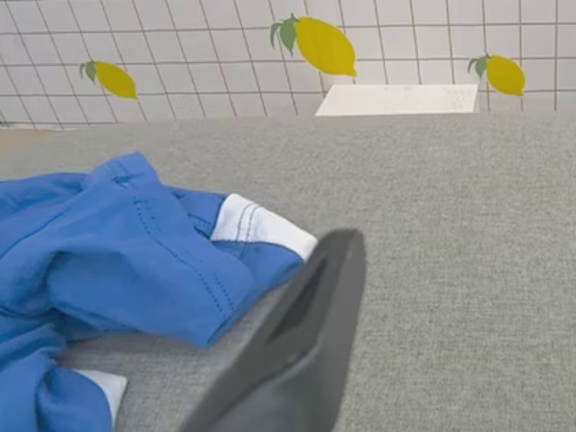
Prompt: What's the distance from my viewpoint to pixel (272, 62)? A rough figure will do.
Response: 101 cm.

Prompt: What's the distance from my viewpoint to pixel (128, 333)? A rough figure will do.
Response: 32 cm.

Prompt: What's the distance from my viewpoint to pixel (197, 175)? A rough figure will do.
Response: 43 cm.

